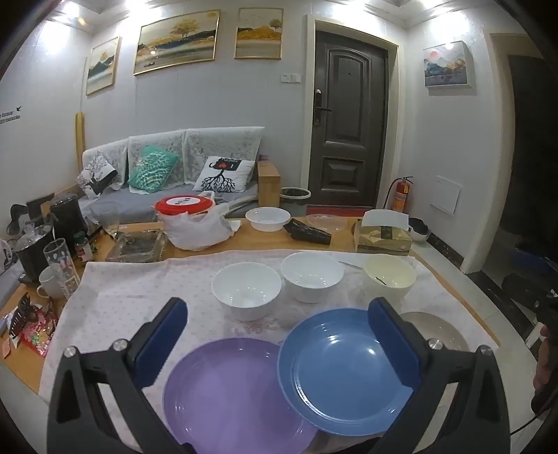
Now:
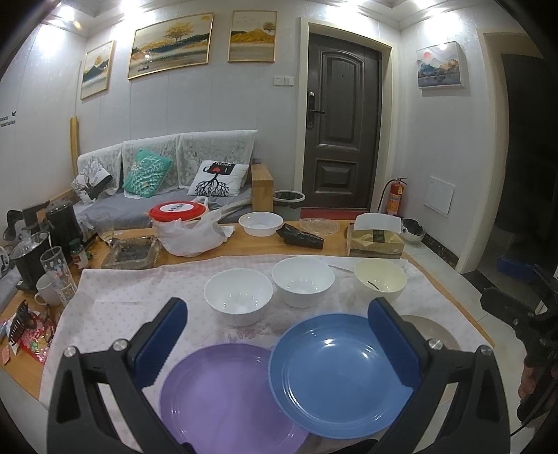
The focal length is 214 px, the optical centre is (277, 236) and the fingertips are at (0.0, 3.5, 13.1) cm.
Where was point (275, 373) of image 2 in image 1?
[284, 368]
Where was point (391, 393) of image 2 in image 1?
[400, 391]
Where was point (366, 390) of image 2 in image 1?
[375, 387]
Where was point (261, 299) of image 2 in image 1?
[269, 293]
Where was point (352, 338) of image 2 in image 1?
[362, 334]
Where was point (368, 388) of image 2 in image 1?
[377, 385]
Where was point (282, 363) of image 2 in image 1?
[291, 359]
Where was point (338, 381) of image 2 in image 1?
[347, 377]
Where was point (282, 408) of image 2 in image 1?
[291, 404]
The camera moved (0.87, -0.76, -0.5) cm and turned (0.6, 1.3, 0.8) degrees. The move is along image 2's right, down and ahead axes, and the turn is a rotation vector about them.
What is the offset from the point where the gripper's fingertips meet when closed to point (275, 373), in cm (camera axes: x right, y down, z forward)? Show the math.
In image 1: (284, 368)
Lens distortion: too large to triangulate
Depth: about 22.3 cm
Right of the camera: about -0.3 cm
Down from the camera: about 16.7 cm
Offset = (right, down, depth) - fingertips = (-0.3, 16.7, 22.3) - (0.0, 3.5, 13.1) = (-0.3, 13.2, 9.2) cm
Between the fingers? no
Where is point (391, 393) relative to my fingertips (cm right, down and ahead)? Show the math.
In image 1: (400, 391)
Lens distortion: too large to triangulate
Depth: about 19.4 cm
Right of the camera: about 15.0 cm
Down from the camera: about 20.7 cm
Offset = (right, down, depth) - fingertips = (15.0, 20.7, 19.4) - (0.0, 3.5, 13.1) = (15.0, 17.2, 6.3) cm
Between the fingers? no
